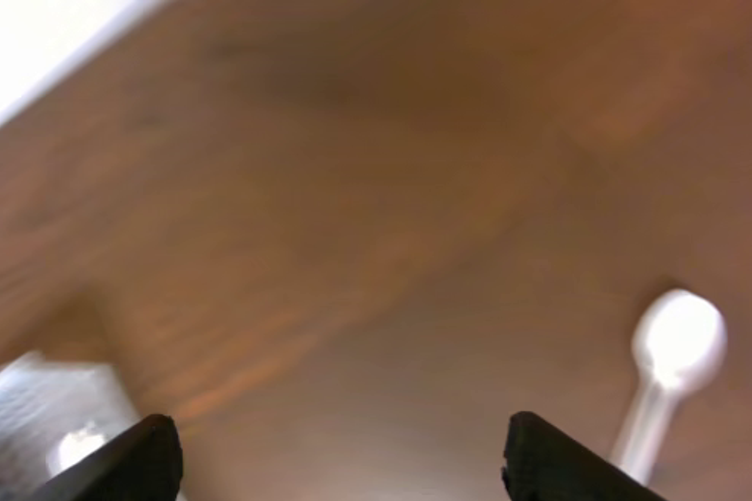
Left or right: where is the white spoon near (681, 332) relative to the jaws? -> right
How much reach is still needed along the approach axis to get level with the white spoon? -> 22.3 cm
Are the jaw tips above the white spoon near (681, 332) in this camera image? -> no
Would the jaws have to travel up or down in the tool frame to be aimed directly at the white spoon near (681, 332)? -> down
